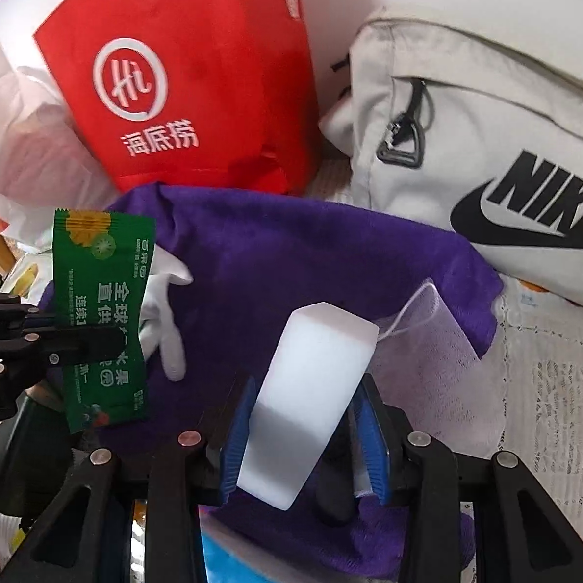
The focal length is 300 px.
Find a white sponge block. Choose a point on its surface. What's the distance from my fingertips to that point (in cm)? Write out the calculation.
Where the fingertips would meet: at (306, 387), depth ≈ 12.9 cm
White sponge block: at (323, 352), depth ≈ 9.4 cm
Ahead = object depth - fingertip depth = 9.4 - 12.9 = -3.5 cm
Right of the fingertips ≈ 0.5 cm
Down from the fingertips ≈ -2.1 cm
Distance = sqrt(ahead^2 + right^2 + down^2) = sqrt((-3.5)^2 + 0.5^2 + (-2.1)^2) = 4.1 cm
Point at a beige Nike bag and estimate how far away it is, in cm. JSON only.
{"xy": [460, 127], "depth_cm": 14.5}
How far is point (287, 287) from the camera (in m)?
0.215
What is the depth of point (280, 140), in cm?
21.0
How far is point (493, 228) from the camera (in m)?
0.166
